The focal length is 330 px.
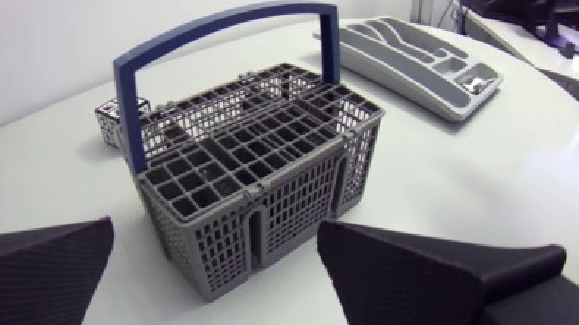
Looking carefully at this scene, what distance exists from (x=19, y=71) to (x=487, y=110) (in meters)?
0.92

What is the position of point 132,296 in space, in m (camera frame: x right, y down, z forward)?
(-0.142, 0.131, 0.271)

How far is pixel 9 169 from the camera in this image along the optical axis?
39.2 cm

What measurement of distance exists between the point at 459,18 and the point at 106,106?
4.964 feet

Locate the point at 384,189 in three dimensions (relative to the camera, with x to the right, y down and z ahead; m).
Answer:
(0.118, 0.033, 0.397)

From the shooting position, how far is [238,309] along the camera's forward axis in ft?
0.90

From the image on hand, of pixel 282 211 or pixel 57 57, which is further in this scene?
pixel 57 57

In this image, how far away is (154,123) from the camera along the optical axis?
0.28m

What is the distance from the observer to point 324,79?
342 mm

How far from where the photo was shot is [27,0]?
1.378 ft

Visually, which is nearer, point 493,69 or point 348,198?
point 348,198

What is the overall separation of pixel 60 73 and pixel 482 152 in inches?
31.19

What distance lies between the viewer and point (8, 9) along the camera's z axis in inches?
15.75

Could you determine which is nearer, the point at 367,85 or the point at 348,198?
the point at 348,198

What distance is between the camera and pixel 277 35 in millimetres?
814

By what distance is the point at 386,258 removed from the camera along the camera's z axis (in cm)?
7.5

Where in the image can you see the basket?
(258, 176)

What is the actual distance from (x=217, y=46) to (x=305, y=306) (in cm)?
66.2
